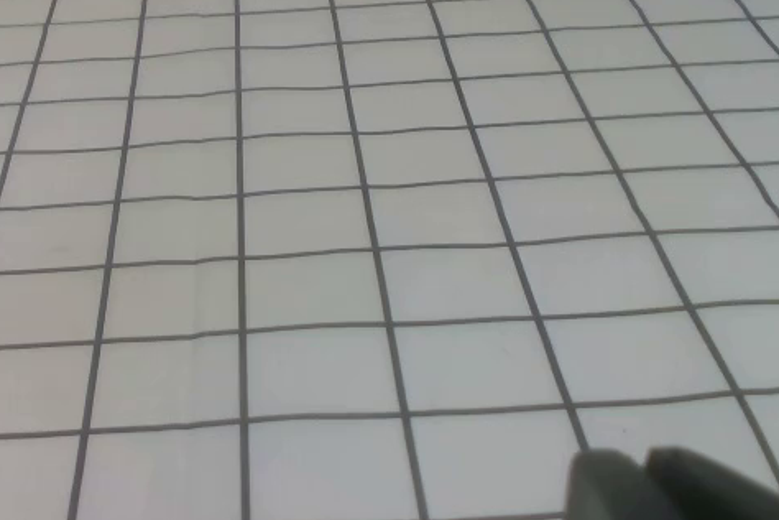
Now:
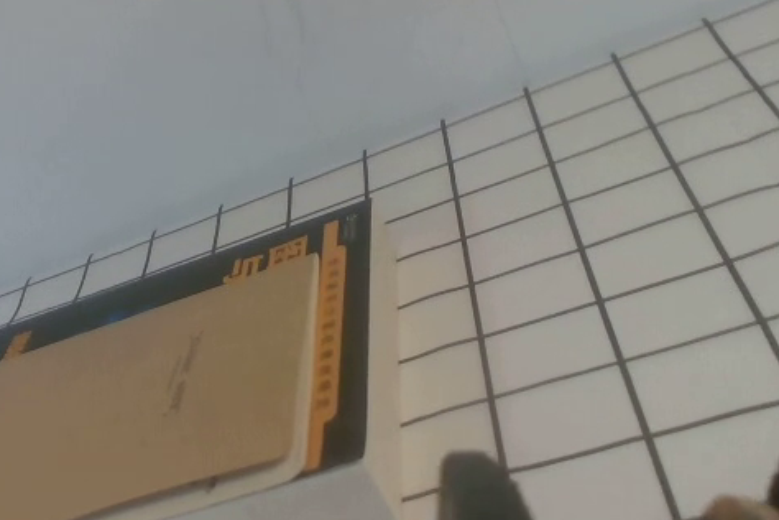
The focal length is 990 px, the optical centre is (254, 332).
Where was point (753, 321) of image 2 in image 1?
[138, 18]
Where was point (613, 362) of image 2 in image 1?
[43, 24]
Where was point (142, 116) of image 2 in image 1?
out of view
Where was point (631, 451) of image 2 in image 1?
[22, 69]
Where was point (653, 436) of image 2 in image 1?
[40, 64]
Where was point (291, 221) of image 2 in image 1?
out of view
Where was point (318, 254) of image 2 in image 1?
out of view
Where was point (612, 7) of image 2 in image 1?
out of view
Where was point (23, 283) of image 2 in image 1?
out of view
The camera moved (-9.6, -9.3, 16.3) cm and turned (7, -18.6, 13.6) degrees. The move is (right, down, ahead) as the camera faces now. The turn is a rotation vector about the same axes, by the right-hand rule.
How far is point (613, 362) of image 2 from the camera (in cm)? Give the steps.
Same point in image 1: (43, 24)
Lens distortion: small
Corrected for the turn = (43, 24) rotated by (-7, 18.6, -13.6) degrees = (318, 176)
Disparity in x = 318 - 613 = -295 px
Pixels from centre = 318 - 254 = 64 px
Depth = (focal length · move right - pixels from centre · move ahead) / disparity = (990 · (-9.6) - 64 · 16.3) / (-295) = (-9504 - 1043.2) / (-295) = -10547.2 / (-295) = 35.8 cm
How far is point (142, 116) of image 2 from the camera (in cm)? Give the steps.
Same point in image 1: out of view, so can't triangulate
Estimated depth ≈ 59.4 cm
